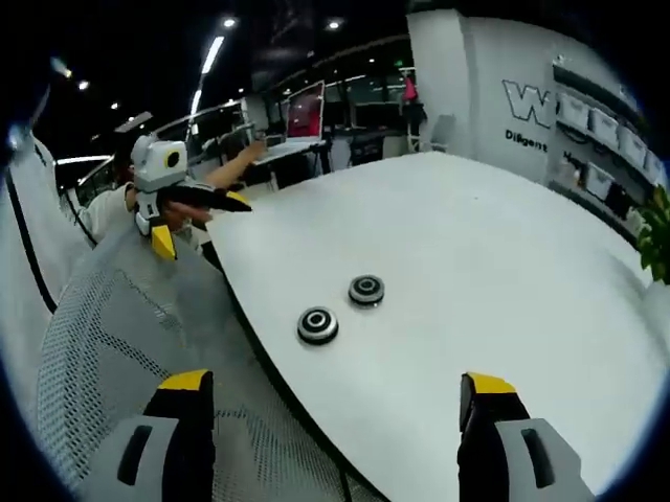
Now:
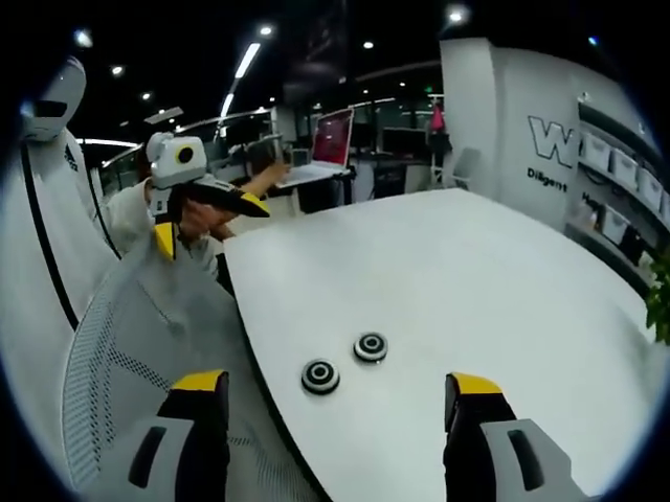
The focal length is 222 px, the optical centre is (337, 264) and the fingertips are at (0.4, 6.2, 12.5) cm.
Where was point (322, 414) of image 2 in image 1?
[323, 366]
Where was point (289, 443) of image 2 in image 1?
[288, 397]
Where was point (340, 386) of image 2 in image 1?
[338, 333]
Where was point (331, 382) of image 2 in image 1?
[328, 329]
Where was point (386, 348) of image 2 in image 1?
[383, 290]
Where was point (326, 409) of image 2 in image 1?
[325, 360]
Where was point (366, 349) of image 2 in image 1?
[362, 292]
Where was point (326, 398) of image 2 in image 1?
[324, 348]
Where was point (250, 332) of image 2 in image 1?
[240, 295]
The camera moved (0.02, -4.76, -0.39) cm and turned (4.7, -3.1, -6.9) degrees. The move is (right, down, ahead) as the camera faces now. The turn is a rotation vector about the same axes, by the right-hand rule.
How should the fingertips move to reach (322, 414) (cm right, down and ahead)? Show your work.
In image 1: (323, 366)
Lens distortion: too large to triangulate
Estimated depth ≈ 20.2 cm
Right of the camera ≈ -1.6 cm
Down from the camera ≈ 16.4 cm
Offset = (right, down, depth) - fingertips = (-1.6, 16.4, 20.2) - (0.4, 6.2, 12.5) = (-2.0, 10.2, 7.7) cm
Would the fingertips close on that exact spot? no
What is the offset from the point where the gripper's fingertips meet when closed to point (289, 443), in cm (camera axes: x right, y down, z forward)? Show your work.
In image 1: (288, 397)
Lens distortion: too large to triangulate
Estimated depth ≈ 18.6 cm
Right of the camera ≈ -5.5 cm
Down from the camera ≈ 20.3 cm
Offset = (right, down, depth) - fingertips = (-5.5, 20.3, 18.6) - (0.4, 6.2, 12.5) = (-5.9, 14.1, 6.1) cm
Would the fingertips close on that exact spot? no
